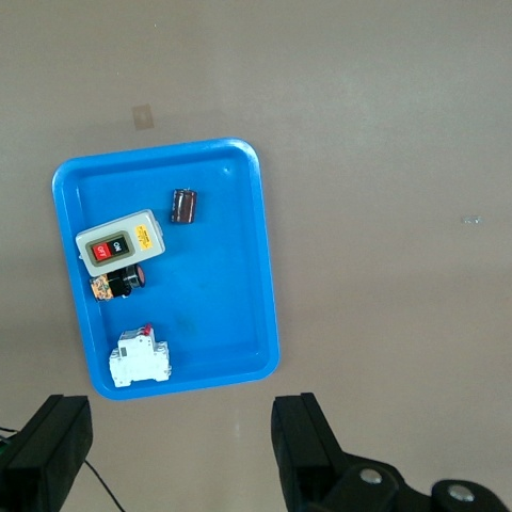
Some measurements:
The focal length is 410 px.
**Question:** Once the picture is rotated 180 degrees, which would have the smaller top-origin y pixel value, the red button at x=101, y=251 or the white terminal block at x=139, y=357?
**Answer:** The white terminal block.

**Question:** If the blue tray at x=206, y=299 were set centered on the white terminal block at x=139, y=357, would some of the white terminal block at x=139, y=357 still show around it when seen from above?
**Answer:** No.

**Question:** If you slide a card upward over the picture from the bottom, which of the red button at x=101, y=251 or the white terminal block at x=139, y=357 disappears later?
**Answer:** The red button.

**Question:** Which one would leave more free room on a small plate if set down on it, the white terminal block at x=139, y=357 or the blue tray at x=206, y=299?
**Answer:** The white terminal block.

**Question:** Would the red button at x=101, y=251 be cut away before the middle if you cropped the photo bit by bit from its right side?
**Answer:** No.

